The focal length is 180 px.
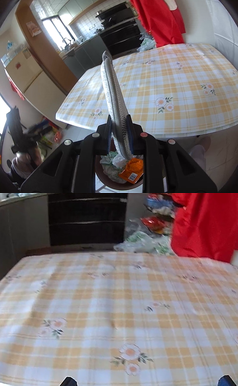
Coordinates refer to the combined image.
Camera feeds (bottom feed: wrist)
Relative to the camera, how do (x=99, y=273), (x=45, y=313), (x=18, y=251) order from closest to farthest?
1. (x=45, y=313)
2. (x=99, y=273)
3. (x=18, y=251)

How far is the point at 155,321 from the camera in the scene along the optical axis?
1.285ft

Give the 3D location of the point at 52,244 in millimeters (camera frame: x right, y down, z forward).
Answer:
(-834, -583, 2113)

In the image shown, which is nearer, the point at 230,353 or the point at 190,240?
the point at 230,353

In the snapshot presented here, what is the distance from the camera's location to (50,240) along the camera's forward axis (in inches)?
81.62

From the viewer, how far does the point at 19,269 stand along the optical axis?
0.640 meters

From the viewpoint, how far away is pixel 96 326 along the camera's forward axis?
37.5 cm

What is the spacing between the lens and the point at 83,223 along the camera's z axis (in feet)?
6.572

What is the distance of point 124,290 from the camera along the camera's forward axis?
1.633 feet

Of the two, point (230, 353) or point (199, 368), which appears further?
point (230, 353)

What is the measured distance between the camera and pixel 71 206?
1875 millimetres

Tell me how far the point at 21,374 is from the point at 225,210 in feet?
2.804

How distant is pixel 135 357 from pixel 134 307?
0.476 ft

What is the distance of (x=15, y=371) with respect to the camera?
0.270 metres

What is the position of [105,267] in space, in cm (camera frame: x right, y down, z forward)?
(-4.9, -7.8, 62.4)

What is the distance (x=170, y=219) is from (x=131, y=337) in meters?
1.377

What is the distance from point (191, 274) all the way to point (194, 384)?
0.439 meters
